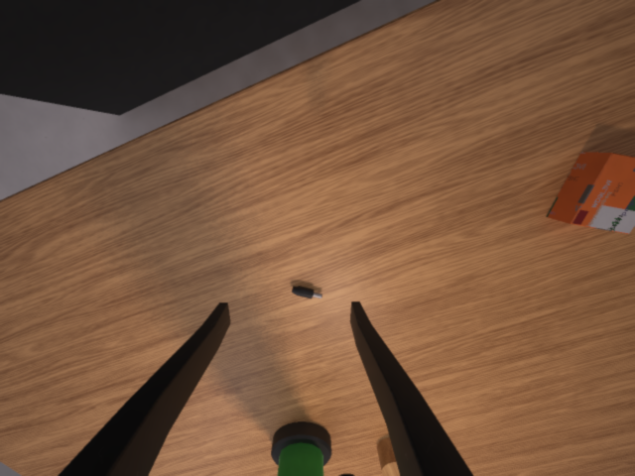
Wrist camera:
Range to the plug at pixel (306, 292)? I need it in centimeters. 24.5 centimeters
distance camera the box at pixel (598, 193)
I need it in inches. 7.7 inches
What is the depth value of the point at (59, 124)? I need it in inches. 34.3 inches
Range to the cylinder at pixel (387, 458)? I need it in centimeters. 33.3 centimeters
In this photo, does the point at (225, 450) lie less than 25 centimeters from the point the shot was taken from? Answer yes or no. no
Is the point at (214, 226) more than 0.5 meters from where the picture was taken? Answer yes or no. no
